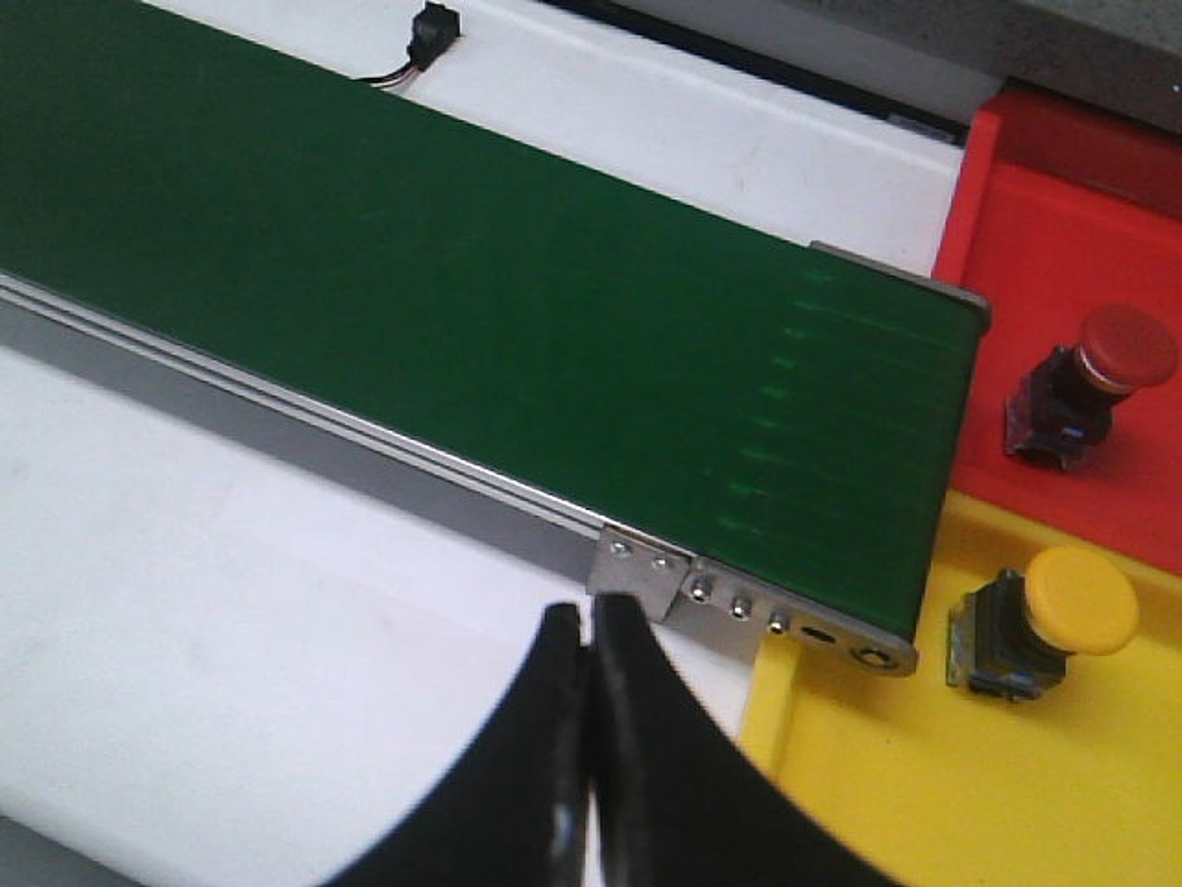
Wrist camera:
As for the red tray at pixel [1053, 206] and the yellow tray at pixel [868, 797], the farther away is the red tray.
